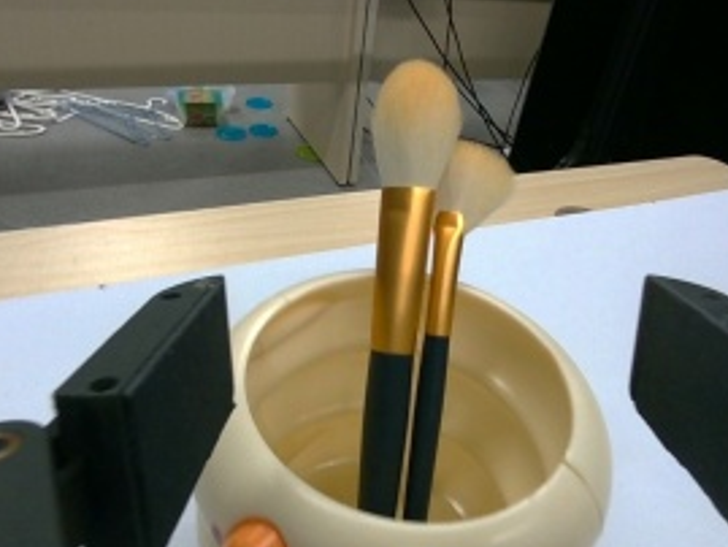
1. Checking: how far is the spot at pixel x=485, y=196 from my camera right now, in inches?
About 6.5 in
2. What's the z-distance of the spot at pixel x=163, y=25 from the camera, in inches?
About 56.1 in
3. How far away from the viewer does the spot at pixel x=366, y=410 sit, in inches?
About 6.4 in
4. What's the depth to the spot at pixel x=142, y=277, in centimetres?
About 34.7 cm
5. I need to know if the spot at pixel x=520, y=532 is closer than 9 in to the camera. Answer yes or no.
Yes
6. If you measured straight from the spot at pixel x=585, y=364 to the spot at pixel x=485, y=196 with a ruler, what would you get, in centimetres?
About 17.0 cm
